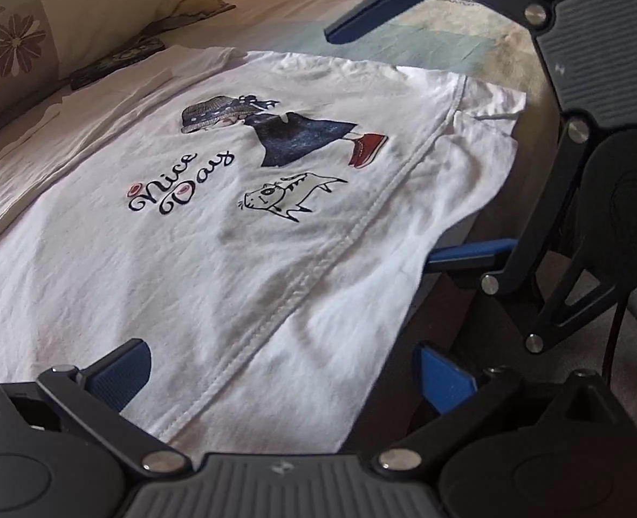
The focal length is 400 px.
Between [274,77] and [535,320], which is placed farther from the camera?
[274,77]

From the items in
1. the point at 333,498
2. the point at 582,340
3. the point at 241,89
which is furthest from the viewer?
the point at 241,89

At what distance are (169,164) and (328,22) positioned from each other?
0.320m

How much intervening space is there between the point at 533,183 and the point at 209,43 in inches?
18.16

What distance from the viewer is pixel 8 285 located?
0.215 meters

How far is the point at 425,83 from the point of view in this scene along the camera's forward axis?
0.302 meters

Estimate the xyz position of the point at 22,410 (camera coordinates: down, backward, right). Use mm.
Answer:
(39, -75, -73)

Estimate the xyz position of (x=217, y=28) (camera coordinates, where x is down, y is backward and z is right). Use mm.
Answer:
(-363, -545, -152)

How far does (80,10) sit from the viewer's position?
18.85 inches

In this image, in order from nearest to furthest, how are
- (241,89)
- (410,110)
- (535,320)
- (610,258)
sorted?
(610,258)
(535,320)
(410,110)
(241,89)

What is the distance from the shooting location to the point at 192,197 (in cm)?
24.4

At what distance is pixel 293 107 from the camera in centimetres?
31.4

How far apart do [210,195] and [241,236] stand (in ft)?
0.162

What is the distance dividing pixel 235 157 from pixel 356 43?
0.222 meters

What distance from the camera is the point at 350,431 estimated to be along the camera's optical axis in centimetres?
14.0

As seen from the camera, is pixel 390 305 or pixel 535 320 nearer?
pixel 535 320

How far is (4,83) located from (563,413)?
71.2cm

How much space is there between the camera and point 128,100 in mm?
361

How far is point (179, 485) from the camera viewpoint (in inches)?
2.13

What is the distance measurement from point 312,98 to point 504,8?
0.231 meters

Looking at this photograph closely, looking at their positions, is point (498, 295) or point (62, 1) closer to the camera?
point (498, 295)

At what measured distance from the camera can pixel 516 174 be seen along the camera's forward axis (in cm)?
23.4

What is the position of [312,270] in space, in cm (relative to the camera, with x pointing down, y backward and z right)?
(0.5, -18.9, -0.3)
